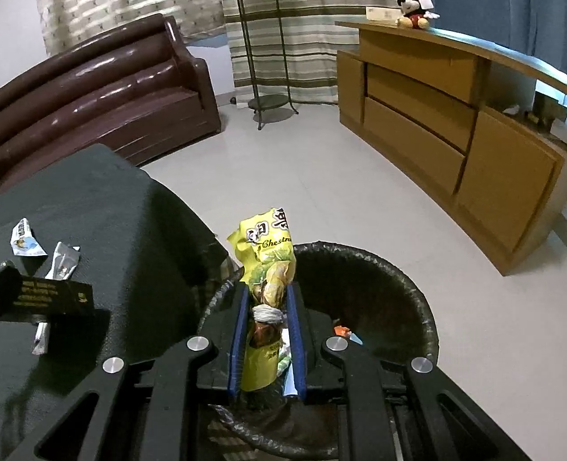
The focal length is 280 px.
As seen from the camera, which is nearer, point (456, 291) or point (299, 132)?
point (456, 291)

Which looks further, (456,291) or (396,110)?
(396,110)

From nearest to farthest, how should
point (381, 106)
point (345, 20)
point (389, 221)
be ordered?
1. point (389, 221)
2. point (381, 106)
3. point (345, 20)

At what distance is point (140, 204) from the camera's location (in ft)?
0.84

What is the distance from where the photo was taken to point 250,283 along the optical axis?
0.12 metres

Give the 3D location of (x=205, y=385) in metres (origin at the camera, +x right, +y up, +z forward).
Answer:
(-0.020, -0.041, 0.063)

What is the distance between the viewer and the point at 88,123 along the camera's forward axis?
1450mm

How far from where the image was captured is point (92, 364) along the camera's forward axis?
13.2 centimetres

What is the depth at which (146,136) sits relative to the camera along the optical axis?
145.5cm

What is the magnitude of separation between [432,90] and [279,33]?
120.8cm

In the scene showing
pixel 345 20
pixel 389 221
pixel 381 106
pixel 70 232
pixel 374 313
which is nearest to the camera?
pixel 70 232

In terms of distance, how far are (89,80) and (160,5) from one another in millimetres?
782

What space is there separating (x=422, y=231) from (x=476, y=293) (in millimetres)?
316

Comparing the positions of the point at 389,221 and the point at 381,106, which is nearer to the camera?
the point at 389,221

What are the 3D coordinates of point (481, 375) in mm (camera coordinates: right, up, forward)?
(545, -396, 534)

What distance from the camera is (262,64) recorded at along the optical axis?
1.69 metres

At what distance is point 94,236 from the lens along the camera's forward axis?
0.23m

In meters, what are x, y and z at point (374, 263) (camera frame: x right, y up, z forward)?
(0.102, -0.037, 0.299)

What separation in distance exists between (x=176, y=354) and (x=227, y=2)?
224.3cm

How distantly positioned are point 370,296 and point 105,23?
2385 mm

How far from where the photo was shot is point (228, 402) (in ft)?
0.21

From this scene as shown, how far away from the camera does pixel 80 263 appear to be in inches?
7.92

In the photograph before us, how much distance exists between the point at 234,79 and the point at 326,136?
3.241 ft
